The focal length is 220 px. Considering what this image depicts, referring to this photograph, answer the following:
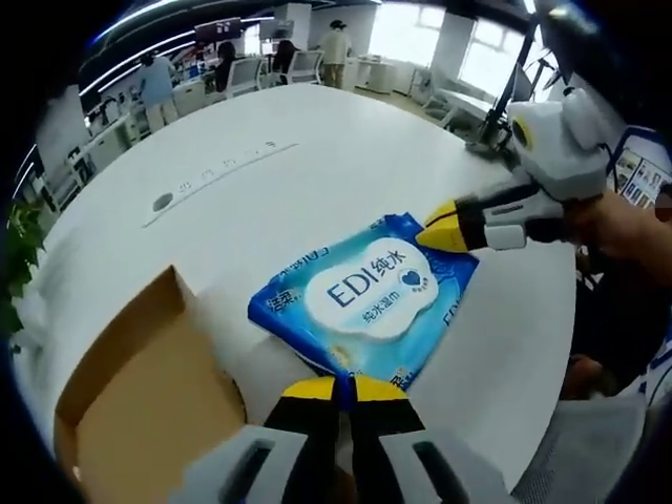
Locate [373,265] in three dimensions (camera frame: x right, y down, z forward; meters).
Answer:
(0.021, -0.006, 0.169)

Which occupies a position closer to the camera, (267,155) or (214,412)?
(214,412)

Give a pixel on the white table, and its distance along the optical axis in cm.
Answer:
(263, 200), 25.3 cm

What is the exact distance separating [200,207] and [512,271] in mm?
433

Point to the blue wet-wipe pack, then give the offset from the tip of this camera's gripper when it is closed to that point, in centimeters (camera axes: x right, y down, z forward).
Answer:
(364, 297), offset (1.5, -3.4, 2.6)

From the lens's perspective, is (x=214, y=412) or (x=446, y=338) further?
(x=446, y=338)

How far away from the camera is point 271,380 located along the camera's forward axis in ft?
0.499

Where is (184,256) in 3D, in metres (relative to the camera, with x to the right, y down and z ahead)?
(-0.181, -0.018, 0.199)

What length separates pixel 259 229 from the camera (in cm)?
22.8

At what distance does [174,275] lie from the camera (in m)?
0.144

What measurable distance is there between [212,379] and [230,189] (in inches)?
9.47

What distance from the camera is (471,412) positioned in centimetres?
14.8

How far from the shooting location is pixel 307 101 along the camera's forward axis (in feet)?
1.650

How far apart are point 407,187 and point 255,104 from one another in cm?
56.6

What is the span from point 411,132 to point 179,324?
21.98 inches

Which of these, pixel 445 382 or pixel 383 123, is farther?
pixel 383 123

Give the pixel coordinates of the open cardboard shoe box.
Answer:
(137, 410)

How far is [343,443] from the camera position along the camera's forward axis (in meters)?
0.131

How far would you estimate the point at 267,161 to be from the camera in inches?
11.88

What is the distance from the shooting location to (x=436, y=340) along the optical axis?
14.3 centimetres
